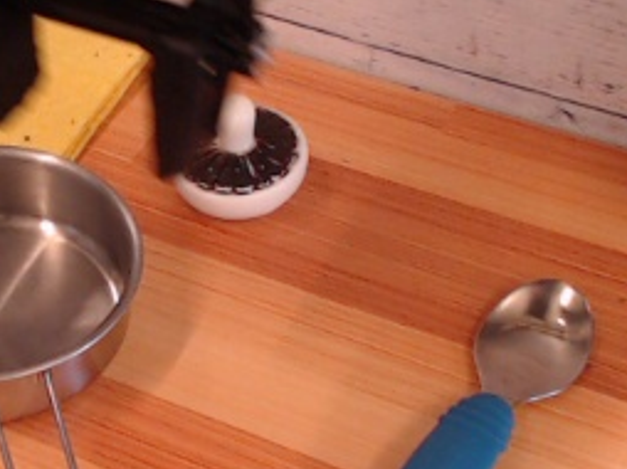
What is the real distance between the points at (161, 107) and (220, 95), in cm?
2.7
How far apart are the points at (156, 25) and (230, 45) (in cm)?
2.1
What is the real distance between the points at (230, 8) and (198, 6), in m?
0.009
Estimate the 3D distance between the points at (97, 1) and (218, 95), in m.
0.04
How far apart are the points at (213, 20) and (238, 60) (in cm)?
1.2
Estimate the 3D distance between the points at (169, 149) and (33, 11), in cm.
5.3
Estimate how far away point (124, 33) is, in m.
0.40
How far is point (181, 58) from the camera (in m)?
0.38
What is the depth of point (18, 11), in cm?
42.6
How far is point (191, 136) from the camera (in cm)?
40.0
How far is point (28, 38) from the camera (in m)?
0.44
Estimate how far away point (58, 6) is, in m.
0.40
